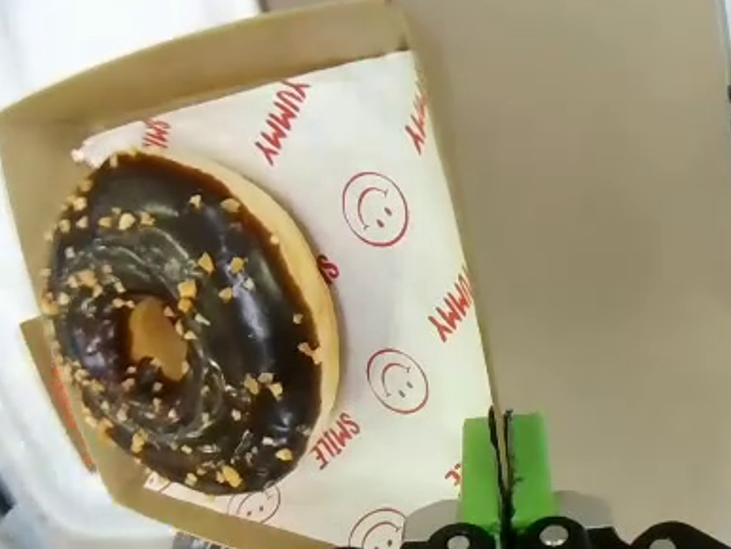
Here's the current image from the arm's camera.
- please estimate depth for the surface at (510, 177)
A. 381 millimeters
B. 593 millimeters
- A
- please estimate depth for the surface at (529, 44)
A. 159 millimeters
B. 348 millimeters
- B
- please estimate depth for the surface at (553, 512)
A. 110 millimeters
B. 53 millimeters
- A
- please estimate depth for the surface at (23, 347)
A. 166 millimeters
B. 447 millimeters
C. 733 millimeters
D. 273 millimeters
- B
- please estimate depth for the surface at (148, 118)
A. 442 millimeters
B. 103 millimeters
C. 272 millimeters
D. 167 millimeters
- D
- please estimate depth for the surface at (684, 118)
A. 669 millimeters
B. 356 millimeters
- B
